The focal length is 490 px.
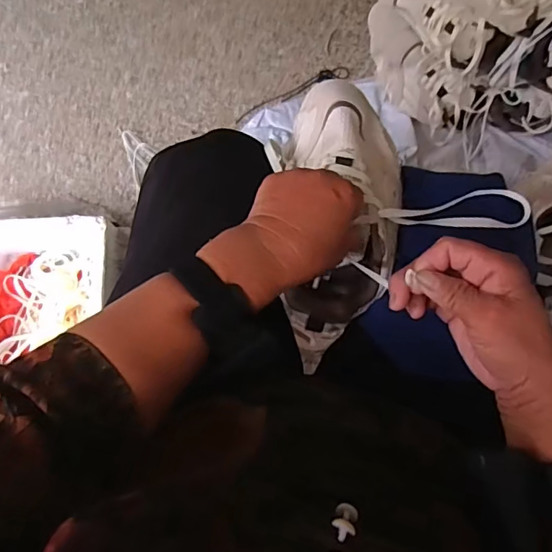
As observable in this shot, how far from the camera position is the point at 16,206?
0.84 m

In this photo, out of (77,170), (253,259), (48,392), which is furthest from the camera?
(77,170)

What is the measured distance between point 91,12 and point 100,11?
20 mm

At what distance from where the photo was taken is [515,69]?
771mm

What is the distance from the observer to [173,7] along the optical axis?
985 mm

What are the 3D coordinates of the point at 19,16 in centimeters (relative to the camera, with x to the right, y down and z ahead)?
(-55.7, -56.4, 97.7)

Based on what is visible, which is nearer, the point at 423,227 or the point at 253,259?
the point at 253,259

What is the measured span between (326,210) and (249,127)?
2.056 feet

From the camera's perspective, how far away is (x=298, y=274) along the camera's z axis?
1.137 feet

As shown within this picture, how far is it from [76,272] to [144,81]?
0.42m

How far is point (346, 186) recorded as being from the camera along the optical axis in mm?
361

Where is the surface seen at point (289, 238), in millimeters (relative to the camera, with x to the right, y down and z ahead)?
(7, -28, 346)

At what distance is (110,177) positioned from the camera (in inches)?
36.02

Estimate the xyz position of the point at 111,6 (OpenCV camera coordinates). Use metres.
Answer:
(-0.354, -0.575, 0.979)

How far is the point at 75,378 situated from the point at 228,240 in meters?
0.13

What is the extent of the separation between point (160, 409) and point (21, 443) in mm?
75

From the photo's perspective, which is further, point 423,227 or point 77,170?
point 77,170

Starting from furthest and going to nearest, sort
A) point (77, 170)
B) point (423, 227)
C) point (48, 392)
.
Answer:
point (77, 170) → point (423, 227) → point (48, 392)

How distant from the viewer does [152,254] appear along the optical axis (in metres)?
0.49

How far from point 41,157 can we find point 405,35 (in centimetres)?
70.6

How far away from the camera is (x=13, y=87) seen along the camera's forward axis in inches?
37.23

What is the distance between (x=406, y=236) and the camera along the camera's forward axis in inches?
18.20

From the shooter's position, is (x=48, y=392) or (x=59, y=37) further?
(x=59, y=37)
